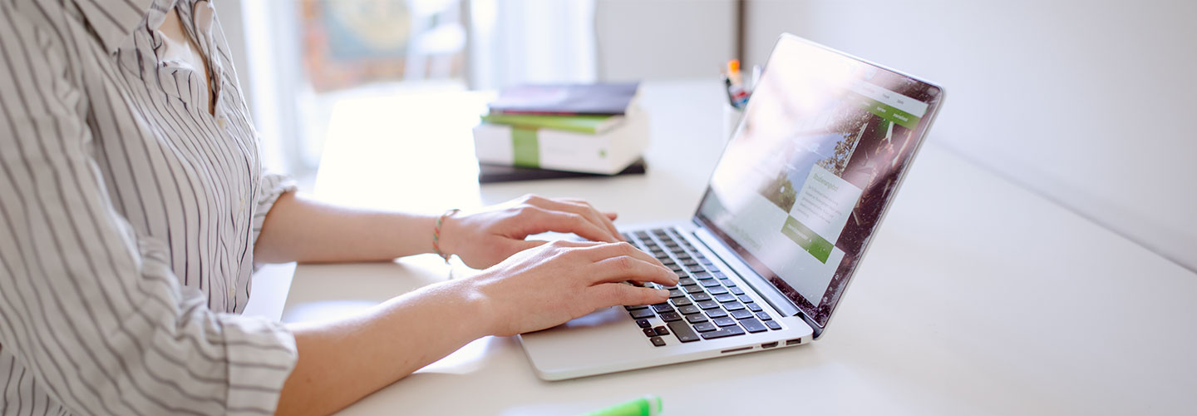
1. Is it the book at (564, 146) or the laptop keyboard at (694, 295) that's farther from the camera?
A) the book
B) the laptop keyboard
A
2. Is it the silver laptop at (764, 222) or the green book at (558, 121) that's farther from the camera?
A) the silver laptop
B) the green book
B
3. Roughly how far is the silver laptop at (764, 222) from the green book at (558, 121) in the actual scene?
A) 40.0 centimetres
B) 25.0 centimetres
A
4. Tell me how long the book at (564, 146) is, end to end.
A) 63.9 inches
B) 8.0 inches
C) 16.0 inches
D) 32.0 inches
B
